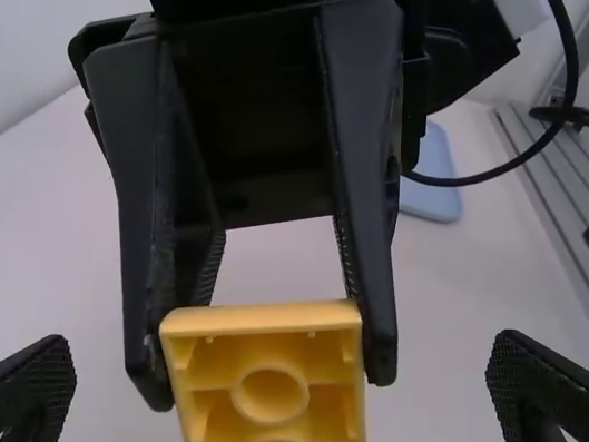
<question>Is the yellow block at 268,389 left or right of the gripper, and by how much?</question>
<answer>0.1 inches left or so.</answer>
